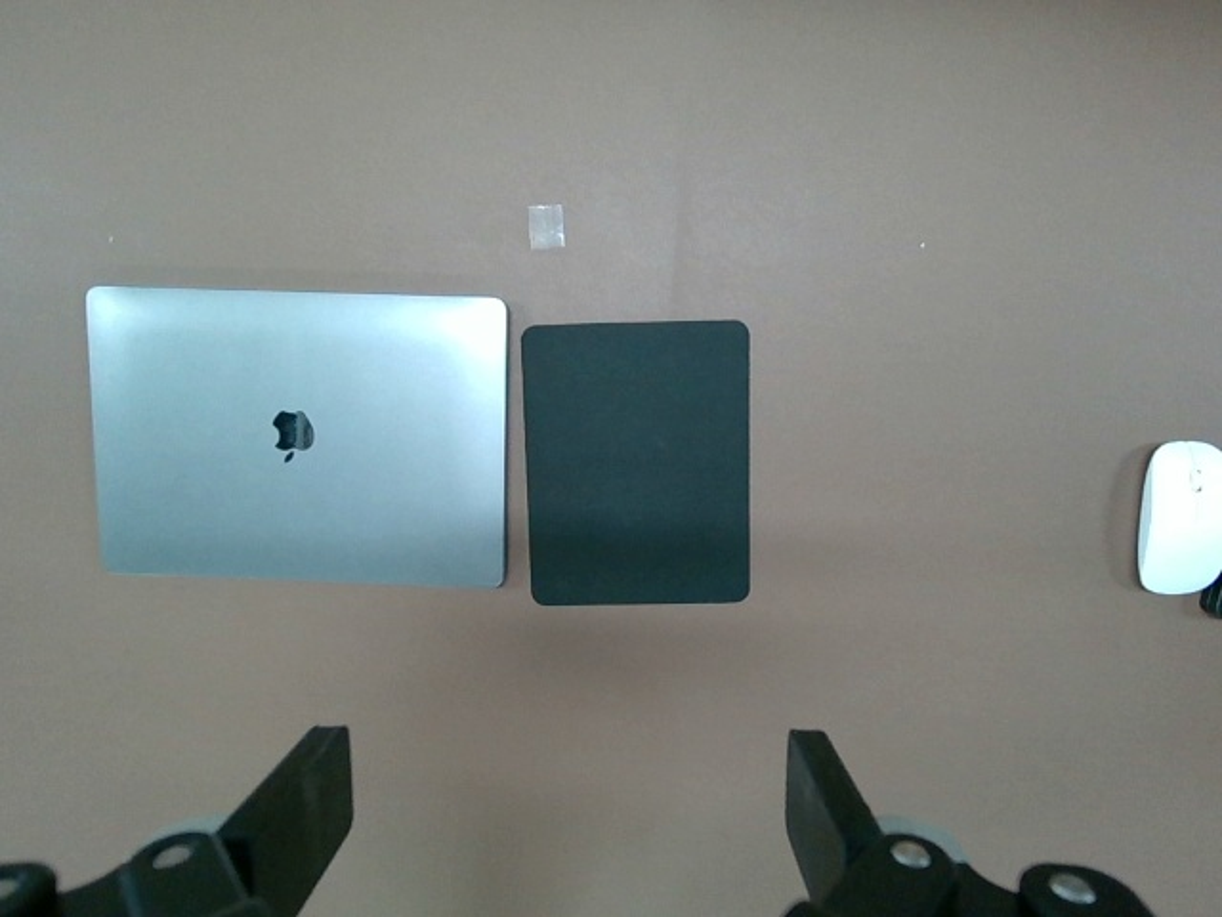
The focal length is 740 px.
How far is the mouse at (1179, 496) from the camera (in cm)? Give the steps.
True size: about 11.0 cm
Endpoints: (1179, 442), (1179, 593)
Size in pixels = 593 - 442 = 151 px
Depth = focal length * true size / size in pixels = 740 * 11.0 / 151 = 53.9 cm
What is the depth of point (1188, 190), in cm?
50.9
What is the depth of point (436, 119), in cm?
51.3
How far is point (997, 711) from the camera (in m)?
0.56
